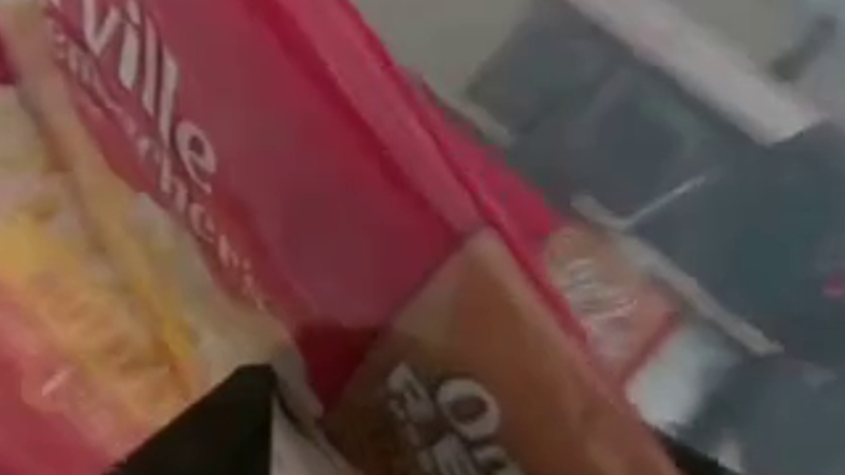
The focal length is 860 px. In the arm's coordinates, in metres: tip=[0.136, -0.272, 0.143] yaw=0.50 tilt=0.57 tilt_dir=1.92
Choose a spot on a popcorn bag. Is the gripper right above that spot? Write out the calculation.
Popcorn bag: at (217, 222)
Where the gripper would land: (380, 395)
Offset right in the picture ≈ -0.022 m
Offset up in the picture ≈ 0.019 m
Picture right, in the arm's axes = (cos(yaw), sin(yaw)) = (cos(0.50), sin(0.50)) = (0.878, 0.479)
Picture up, in the arm's axes = (-sin(yaw), cos(yaw)) = (-0.479, 0.878)
Move = offset right * picture right + offset up * picture up = -0.022 * (0.878, 0.479) + 0.019 * (-0.479, 0.878) = (-0.028, 0.006) m
New position = tip + move = (0.136, -0.272) + (-0.028, 0.006) = (0.108, -0.266) m
Length of the move = sqrt((-0.028)^2 + 0.006^2) = 0.029 m
Lined up (within 0.02 m)? 0.029 >= 0.02, so no
